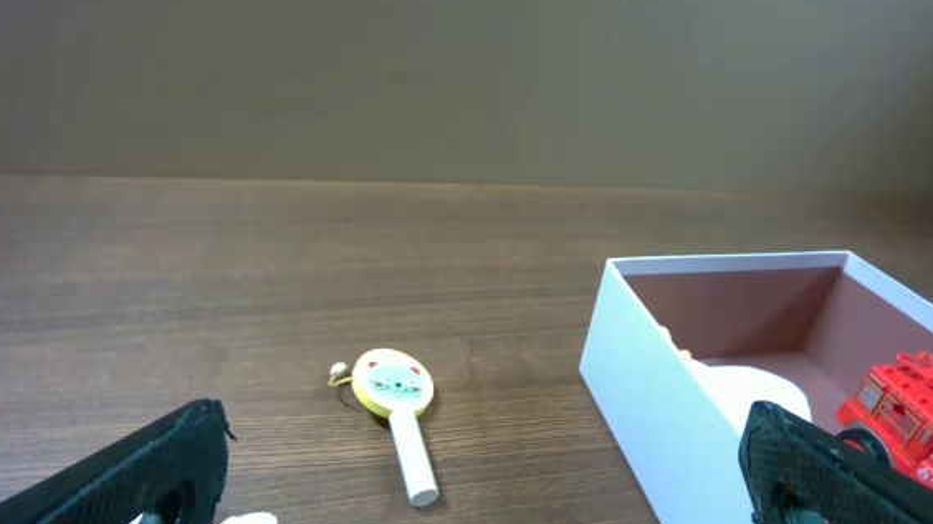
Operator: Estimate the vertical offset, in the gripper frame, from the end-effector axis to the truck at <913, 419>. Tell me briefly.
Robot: Move the gripper 138 millimeters down.
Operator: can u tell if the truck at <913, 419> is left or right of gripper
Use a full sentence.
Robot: In this image, the truck at <913, 419> sits on the gripper's right.
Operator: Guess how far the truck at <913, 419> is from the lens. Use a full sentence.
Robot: The picture puts the truck at <913, 419> at a depth of 282 millimeters.
